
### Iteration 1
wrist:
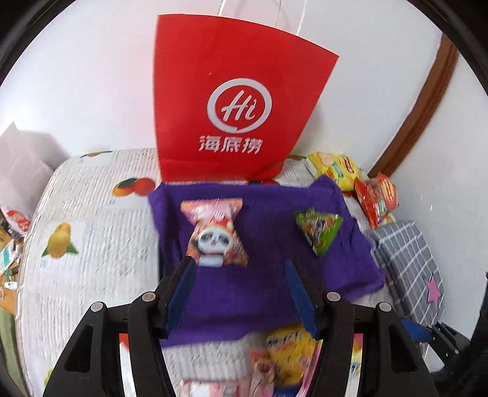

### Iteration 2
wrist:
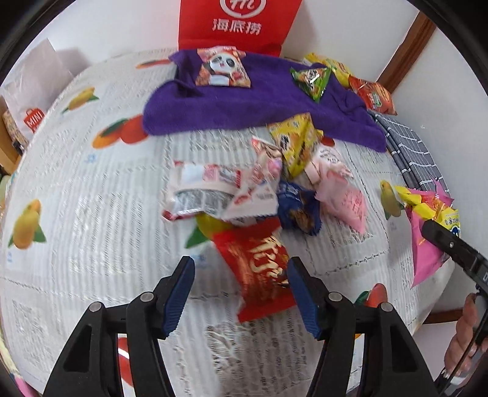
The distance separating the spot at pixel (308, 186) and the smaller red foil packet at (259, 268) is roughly 4.4in.
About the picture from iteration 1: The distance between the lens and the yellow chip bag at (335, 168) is 14.8in.
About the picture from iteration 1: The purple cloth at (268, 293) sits 9.0in from the camera.
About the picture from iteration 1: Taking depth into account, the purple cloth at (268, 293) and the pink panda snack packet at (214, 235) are 4.2in apart.
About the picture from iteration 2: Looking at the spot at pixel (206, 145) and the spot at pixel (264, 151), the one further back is the spot at pixel (206, 145).
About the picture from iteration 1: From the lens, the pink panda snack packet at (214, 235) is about 8.5in away.
